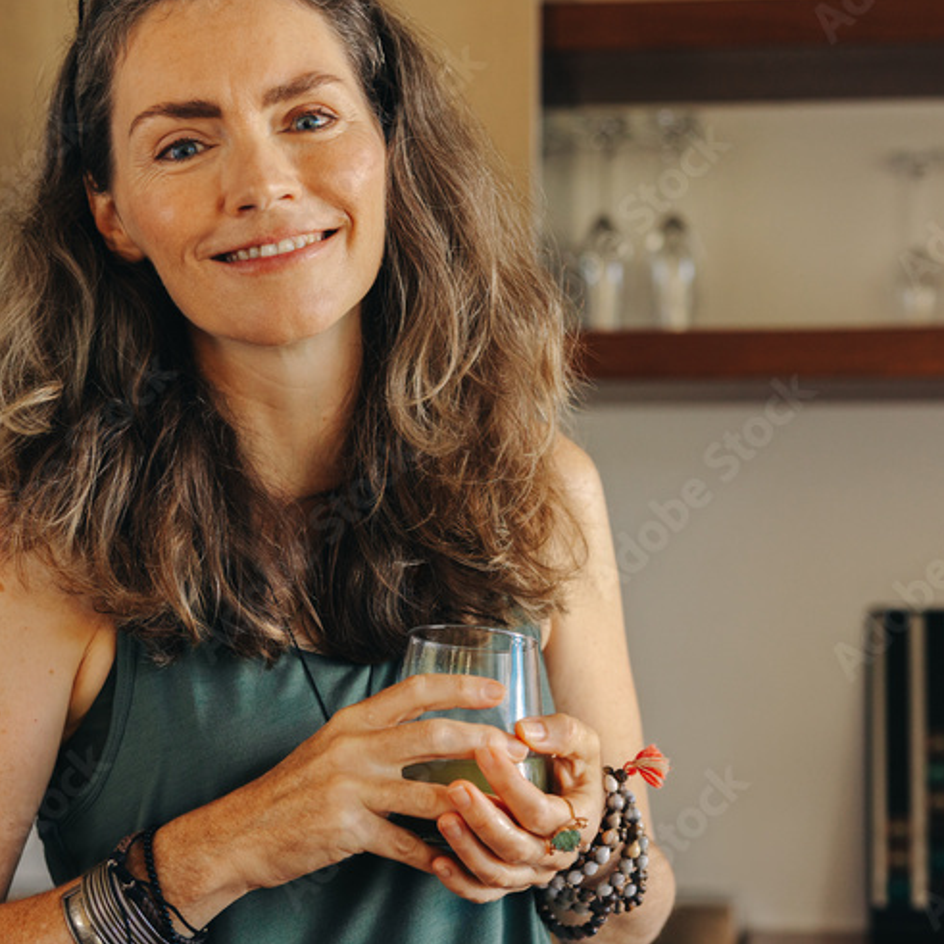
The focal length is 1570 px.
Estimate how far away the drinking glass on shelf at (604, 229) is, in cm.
240.4
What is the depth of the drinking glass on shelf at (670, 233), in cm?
244.5
